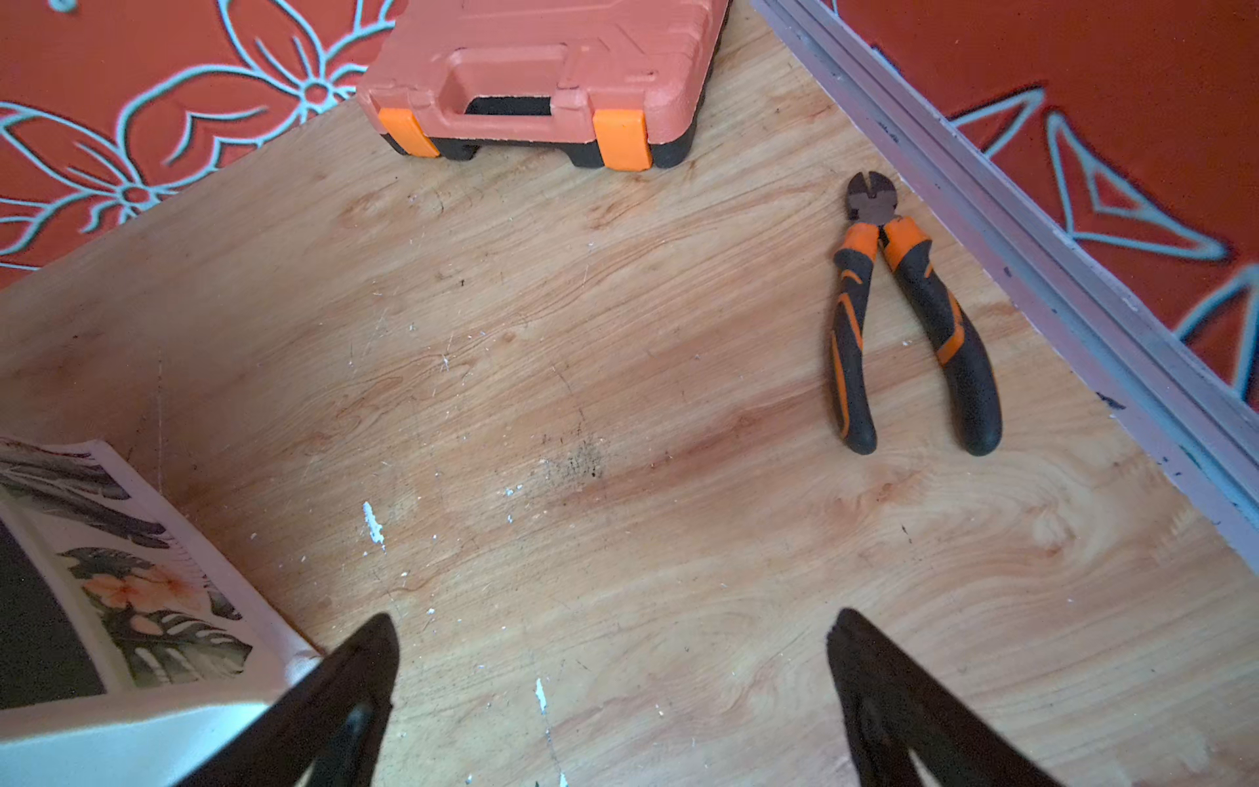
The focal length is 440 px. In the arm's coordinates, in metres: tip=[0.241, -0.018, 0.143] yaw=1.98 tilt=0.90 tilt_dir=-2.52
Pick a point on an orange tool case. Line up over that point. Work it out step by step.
Orange tool case: pixel (583, 77)
Where the gripper would land: (687, 611)
Offset right in the image ≈ -0.044 m
Offset up in the image ≈ 0.289 m
Image right, in the arm's axes = (cos(yaw), sin(yaw)) = (cos(1.98), sin(1.98)) = (-0.398, 0.917)
Image up, in the arm's axes = (-sin(yaw), cos(yaw)) = (-0.917, -0.398)
Move = offset right * image right + offset up * image up = -0.044 * (-0.398, 0.917) + 0.289 * (-0.917, -0.398) = (-0.248, -0.155) m
Goal = tip + move = (0.241, -0.018) + (-0.248, -0.155) = (-0.007, -0.173) m
Distance to move = sqrt((-0.248)^2 + (-0.155)^2) = 0.292 m
Lined up before moving (within 0.02 m)? 0.292 >= 0.02, so no
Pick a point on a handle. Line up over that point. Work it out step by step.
Handle: pixel (946, 323)
Where the gripper would land: (687, 611)
Offset right in the image ≈ 0.134 m
Offset up in the image ≈ 0.122 m
Image right, in the arm's axes = (cos(yaw), sin(yaw)) = (cos(1.98), sin(1.98)) = (-0.398, 0.917)
Image up, in the arm's axes = (-sin(yaw), cos(yaw)) = (-0.917, -0.398)
Move = offset right * image right + offset up * image up = 0.134 * (-0.398, 0.917) + 0.122 * (-0.917, -0.398) = (-0.165, 0.074) m
Goal = tip + move = (0.241, -0.018) + (-0.165, 0.074) = (0.076, 0.056) m
Distance to move = sqrt((-0.165)^2 + 0.074^2) = 0.181 m
Lined up before moving (within 0.02 m)? 0.181 >= 0.02, so no
